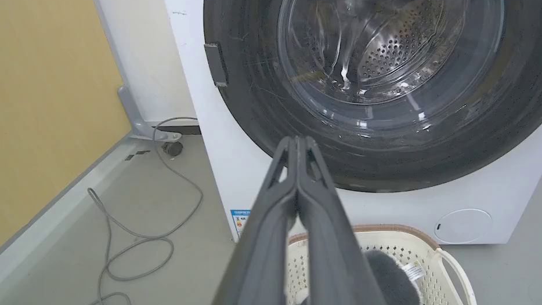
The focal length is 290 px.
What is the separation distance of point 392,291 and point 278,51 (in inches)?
16.49

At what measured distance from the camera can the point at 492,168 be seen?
460mm

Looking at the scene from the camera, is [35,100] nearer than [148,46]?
Yes

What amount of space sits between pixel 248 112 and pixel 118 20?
0.811 metres

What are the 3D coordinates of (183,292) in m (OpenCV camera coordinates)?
(-0.188, 0.305, 0.663)

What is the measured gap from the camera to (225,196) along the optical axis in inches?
23.90

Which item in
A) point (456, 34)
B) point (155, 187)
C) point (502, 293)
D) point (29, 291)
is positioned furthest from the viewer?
point (155, 187)

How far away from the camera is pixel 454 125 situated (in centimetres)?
40.5

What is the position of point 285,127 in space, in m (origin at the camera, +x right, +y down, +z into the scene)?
(0.024, -0.040, 0.458)

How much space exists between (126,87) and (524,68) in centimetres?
115.6

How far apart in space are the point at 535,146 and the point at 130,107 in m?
1.204

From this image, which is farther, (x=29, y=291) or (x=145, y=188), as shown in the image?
(x=145, y=188)

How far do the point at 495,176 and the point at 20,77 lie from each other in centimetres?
110.2

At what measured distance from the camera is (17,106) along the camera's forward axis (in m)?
0.753

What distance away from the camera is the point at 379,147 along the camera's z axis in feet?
1.484

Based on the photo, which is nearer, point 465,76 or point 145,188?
point 465,76

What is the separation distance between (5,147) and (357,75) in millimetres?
848

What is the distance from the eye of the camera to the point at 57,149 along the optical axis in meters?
0.876

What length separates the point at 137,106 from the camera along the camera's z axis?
1.145 meters

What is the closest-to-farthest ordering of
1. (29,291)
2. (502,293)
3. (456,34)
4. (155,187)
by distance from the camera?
(456,34)
(502,293)
(29,291)
(155,187)

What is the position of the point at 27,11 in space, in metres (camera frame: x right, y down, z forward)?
(-0.625, -0.360, 0.738)

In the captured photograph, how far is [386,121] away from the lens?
0.468 metres

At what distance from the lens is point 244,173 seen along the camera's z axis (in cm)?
56.1
